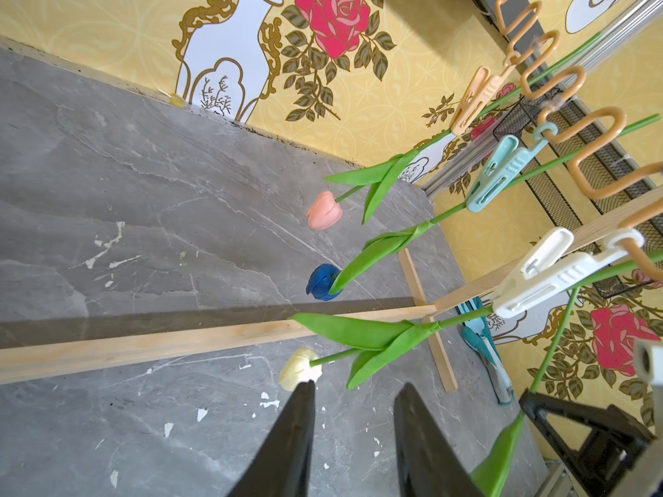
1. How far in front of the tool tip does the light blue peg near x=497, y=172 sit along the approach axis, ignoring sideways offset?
139 millimetres or so.
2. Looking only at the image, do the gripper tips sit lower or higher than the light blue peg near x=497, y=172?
The gripper tips are lower in the image.
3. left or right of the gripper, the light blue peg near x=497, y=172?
The answer is right.
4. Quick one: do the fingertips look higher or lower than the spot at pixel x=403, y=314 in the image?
The fingertips are lower in the image.
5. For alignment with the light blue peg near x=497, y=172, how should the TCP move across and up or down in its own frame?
It's 108 millimetres to the right and 38 millimetres up in the gripper's frame.
